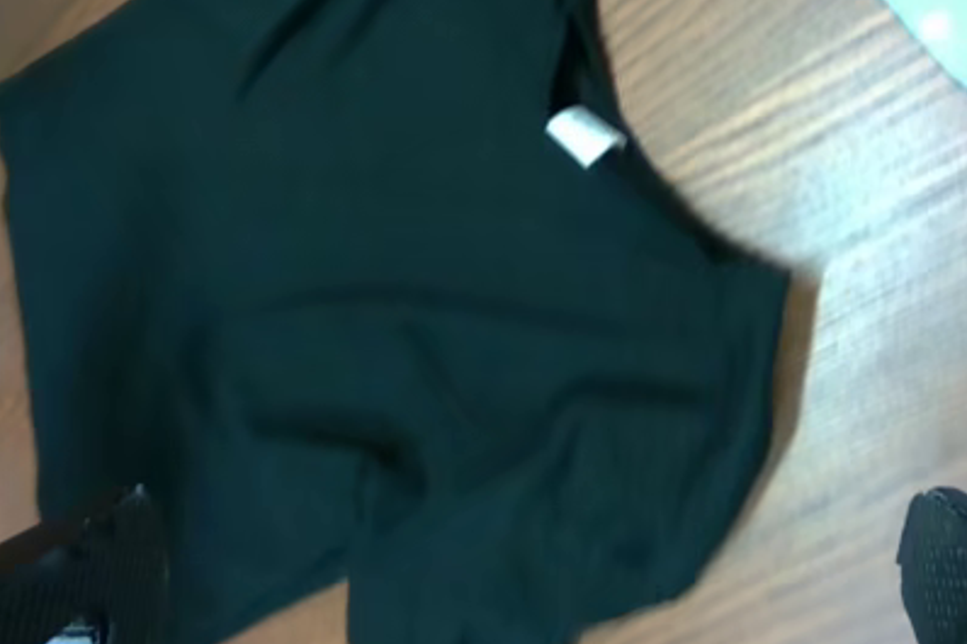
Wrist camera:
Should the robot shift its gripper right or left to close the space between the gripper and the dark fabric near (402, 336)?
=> left
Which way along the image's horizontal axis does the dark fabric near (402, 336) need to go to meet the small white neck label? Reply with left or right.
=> right
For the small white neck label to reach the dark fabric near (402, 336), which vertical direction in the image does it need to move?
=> down
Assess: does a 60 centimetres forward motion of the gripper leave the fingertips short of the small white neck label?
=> Nope.
